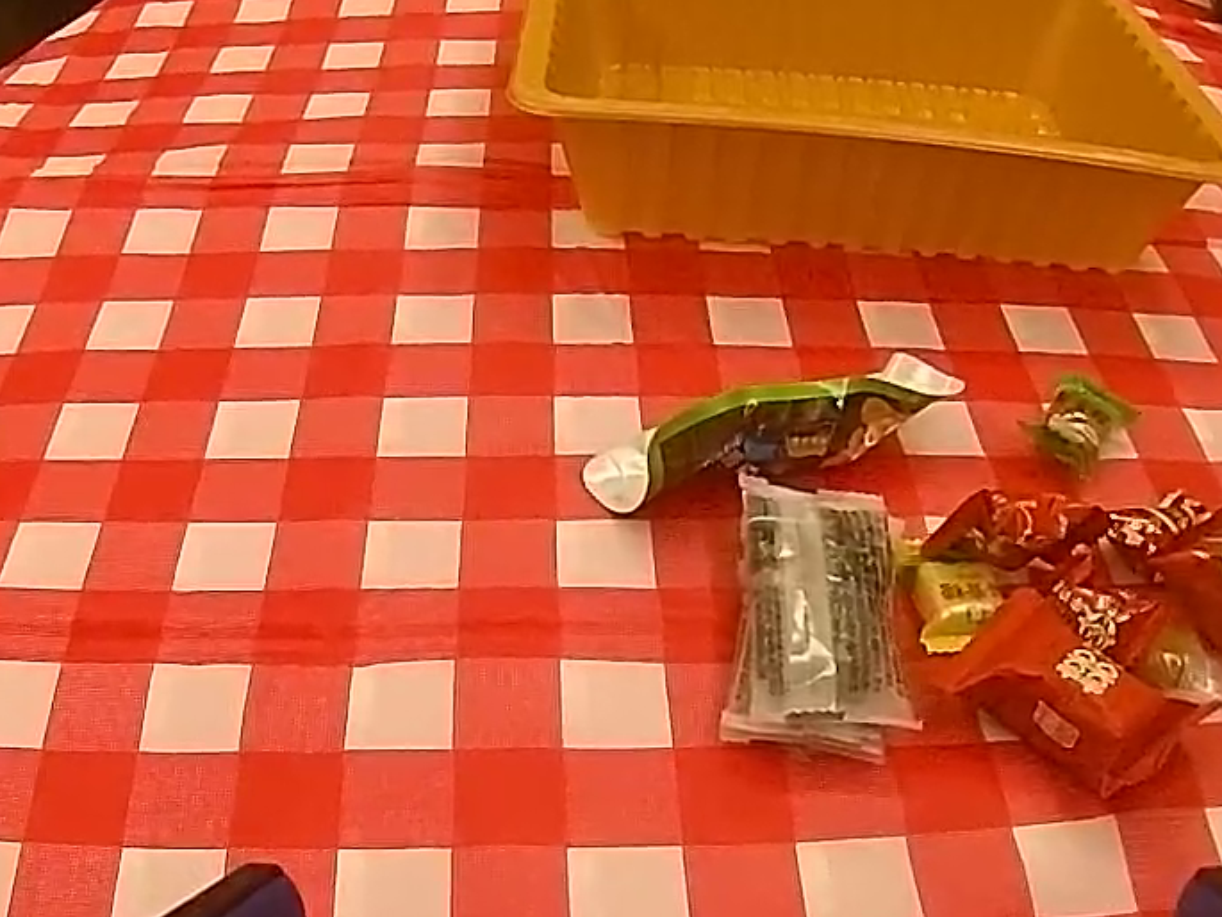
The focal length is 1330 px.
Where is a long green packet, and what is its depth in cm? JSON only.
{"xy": [780, 427], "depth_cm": 40.0}
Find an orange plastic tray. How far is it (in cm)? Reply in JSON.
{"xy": [978, 90], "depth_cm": 63.1}
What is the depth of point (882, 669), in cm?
34.8
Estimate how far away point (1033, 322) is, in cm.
49.5
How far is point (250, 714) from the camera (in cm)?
33.3
